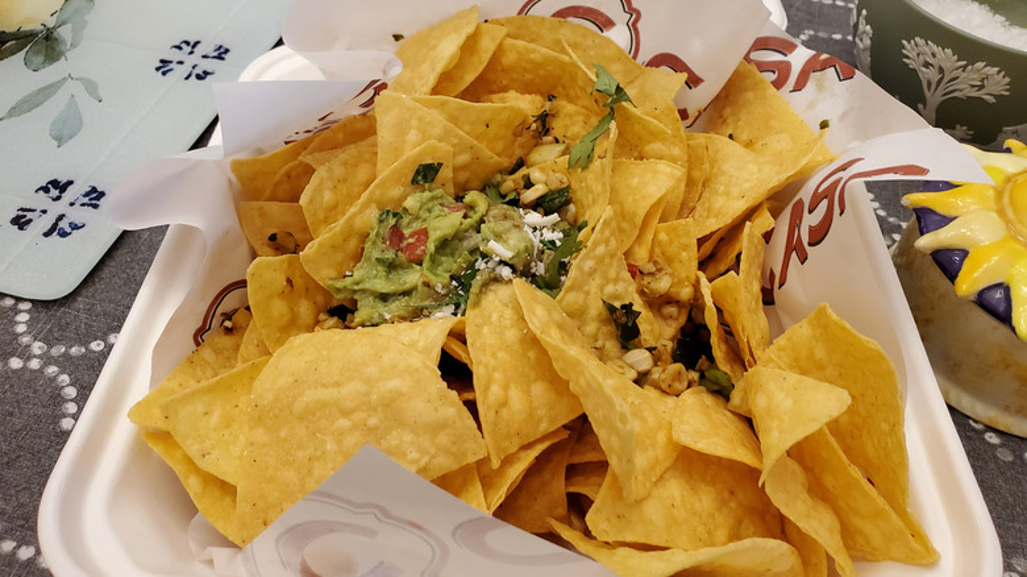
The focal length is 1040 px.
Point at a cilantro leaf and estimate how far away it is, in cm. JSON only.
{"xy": [603, 124], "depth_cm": 33.7}
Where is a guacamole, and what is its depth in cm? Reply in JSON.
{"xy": [452, 254], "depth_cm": 31.2}
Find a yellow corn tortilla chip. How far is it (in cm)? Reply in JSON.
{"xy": [346, 418], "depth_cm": 27.2}
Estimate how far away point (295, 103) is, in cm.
32.1
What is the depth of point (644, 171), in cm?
32.9
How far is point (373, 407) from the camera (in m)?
0.272
